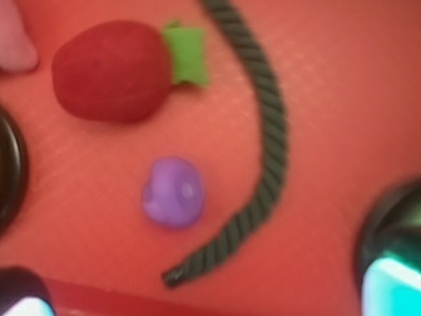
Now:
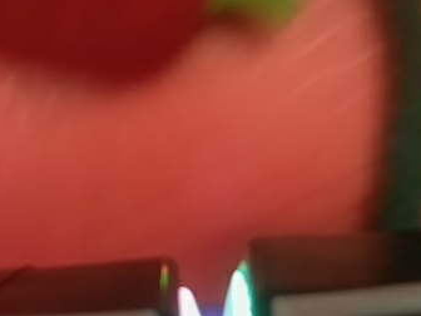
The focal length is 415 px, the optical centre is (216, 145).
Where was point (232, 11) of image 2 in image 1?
[183, 82]
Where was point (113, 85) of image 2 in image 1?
[133, 123]
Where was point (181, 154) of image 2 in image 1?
[169, 150]
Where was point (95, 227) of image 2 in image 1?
[134, 192]
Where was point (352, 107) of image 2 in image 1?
[244, 116]
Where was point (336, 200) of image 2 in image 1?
[244, 159]
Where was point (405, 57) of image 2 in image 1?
[261, 90]
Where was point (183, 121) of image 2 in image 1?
[168, 134]
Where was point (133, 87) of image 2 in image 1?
[143, 123]
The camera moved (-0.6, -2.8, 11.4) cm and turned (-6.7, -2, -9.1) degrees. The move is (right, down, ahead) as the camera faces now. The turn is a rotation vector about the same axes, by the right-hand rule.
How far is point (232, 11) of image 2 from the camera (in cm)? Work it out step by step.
Match in image 1: (183, 82)
Lens distortion: small
Without the rotation = (183, 82) rotated by (6.7, 2, 9.1) degrees = (211, 28)
Shift in x = 211 - 232 = -21 px
Pixels from centre = 211 - 216 = -5 px
Depth = (focal length · move right - pixels from centre · move ahead) / shift = (415 · (-0.6) - (-5) · 11.4) / (-21) = (-249 - (-57)) / (-21) = -192 / (-21) = 9.1 cm
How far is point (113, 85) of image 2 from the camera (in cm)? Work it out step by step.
Match in image 1: (133, 123)
Lens distortion: small
Without the rotation = (133, 123) rotated by (6.7, 2, 9.1) degrees = (155, 62)
Shift in x = 155 - 113 = 42 px
Pixels from centre = 155 - 216 = -61 px
Depth = (focal length · move right - pixels from centre · move ahead) / shift = (415 · (-0.6) - (-61) · 11.4) / 42 = (-249 - (-695.4)) / 42 = 446.4 / 42 = 10.6 cm
